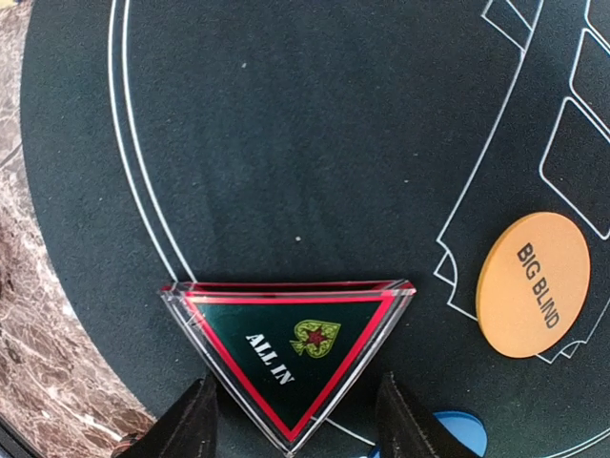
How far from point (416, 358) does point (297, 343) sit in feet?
0.127

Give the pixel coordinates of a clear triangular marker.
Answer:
(291,354)

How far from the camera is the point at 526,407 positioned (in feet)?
0.307

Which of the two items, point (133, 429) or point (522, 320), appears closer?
point (522, 320)

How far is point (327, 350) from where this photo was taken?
0.087 metres

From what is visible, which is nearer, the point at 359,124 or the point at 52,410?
the point at 359,124

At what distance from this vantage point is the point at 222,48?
0.267ft

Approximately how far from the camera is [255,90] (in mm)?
83

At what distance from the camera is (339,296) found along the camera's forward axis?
85 millimetres

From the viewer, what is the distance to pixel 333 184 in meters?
0.086

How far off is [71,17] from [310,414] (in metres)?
0.159

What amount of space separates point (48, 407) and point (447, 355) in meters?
0.172

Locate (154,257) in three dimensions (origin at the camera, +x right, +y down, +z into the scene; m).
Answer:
(-0.042, 0.008, 0.091)

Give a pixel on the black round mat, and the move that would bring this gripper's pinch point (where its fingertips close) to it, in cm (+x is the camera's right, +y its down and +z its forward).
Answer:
[287, 143], offset (-0.3, -7.5, -0.9)

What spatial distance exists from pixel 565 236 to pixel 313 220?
83mm

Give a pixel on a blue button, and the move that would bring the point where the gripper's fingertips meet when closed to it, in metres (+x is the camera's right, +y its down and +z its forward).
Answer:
(468, 428), offset (0.062, 0.020, -0.002)

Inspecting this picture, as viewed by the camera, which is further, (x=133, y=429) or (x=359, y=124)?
(x=133, y=429)

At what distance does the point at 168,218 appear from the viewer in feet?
0.292

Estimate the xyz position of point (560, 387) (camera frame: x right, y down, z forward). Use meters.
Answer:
(0.108, 0.065, 0.092)

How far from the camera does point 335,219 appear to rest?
0.087 metres
